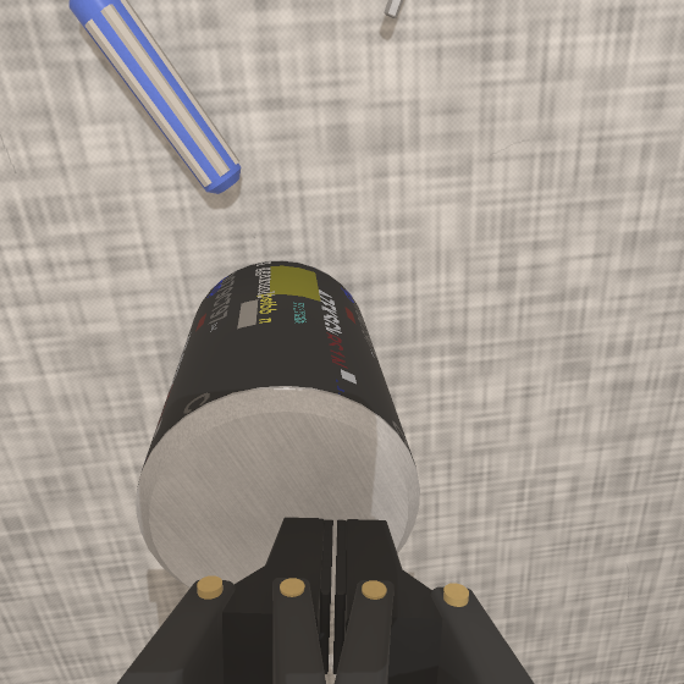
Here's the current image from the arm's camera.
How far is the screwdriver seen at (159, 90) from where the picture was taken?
~0.183 m
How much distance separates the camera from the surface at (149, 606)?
~0.302 m
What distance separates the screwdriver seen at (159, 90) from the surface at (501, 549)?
~0.277 m
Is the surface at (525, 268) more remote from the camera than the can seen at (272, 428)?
yep
